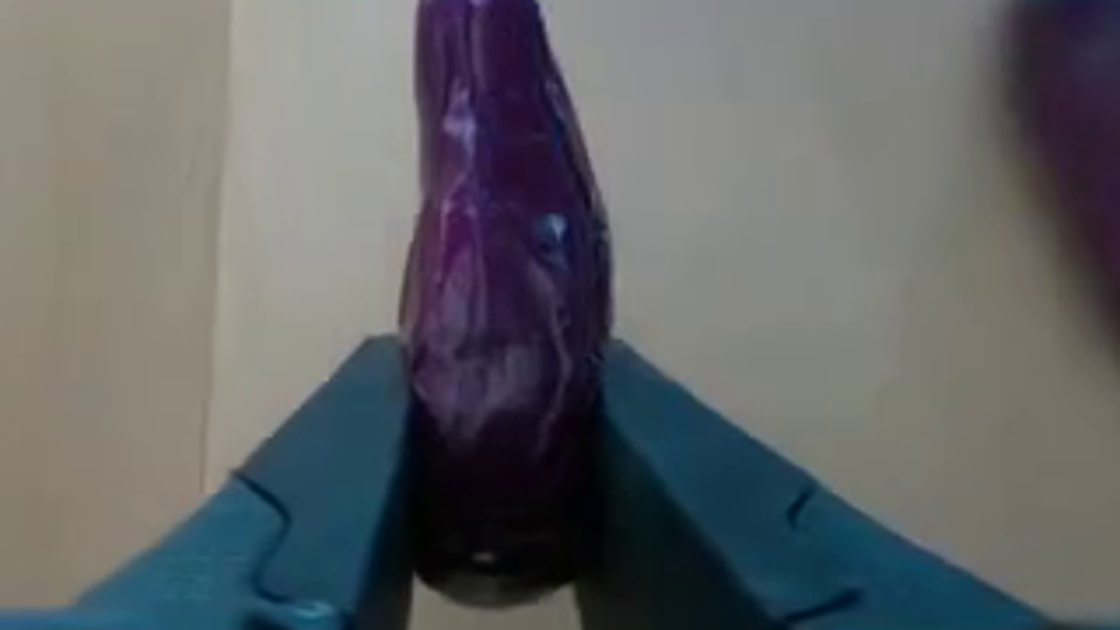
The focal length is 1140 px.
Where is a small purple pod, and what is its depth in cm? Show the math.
Position in the image: (505, 257)
Opposite edges: (404, 288), (610, 288)
Size in the image = 610 - 404 = 206 px
Physical size: about 1.8 cm
Distance from the camera = focal length * physical size / size in the image = 1140 * 1.8 / 206 = 10.0 cm
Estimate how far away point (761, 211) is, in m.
0.158
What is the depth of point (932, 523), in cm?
14.2
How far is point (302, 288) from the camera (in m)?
0.160
